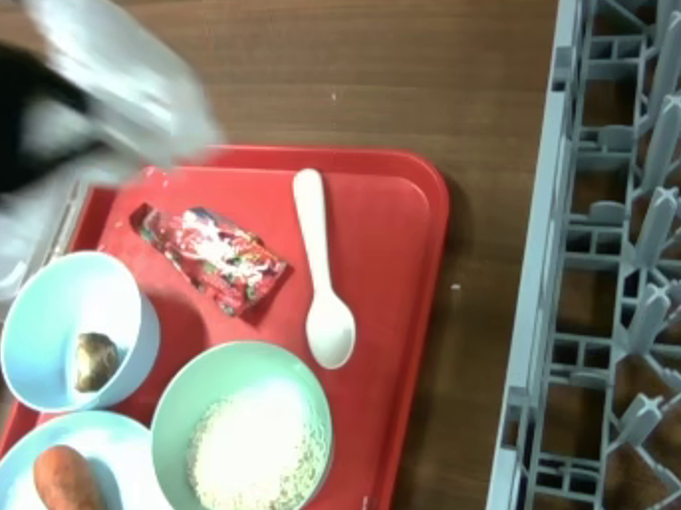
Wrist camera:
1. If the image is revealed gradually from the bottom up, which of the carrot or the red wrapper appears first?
the carrot
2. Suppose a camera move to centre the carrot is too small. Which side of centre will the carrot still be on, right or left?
left
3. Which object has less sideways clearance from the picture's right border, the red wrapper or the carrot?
the red wrapper
